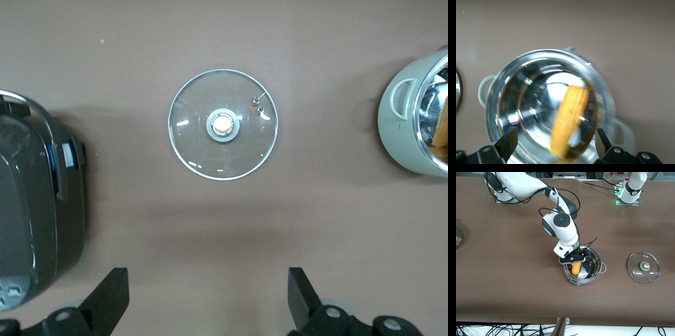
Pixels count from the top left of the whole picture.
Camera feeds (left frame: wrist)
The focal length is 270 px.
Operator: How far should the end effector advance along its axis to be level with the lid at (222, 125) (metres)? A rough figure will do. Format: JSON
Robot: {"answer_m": 0.39}
